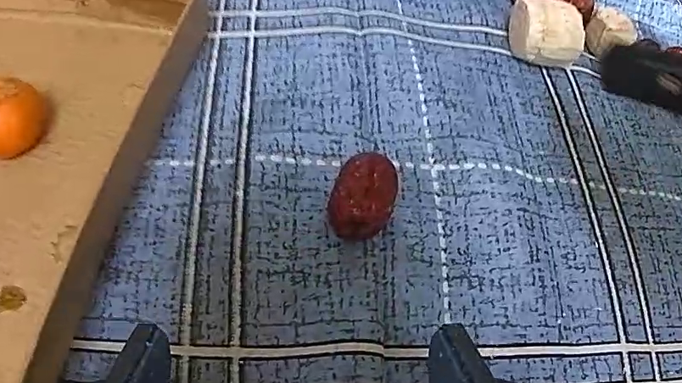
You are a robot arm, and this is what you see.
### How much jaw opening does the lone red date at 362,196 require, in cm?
2.2 centimetres

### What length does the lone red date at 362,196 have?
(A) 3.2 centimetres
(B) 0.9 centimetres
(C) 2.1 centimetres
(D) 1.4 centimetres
(A) 3.2 centimetres

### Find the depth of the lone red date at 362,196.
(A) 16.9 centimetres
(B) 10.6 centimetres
(A) 16.9 centimetres

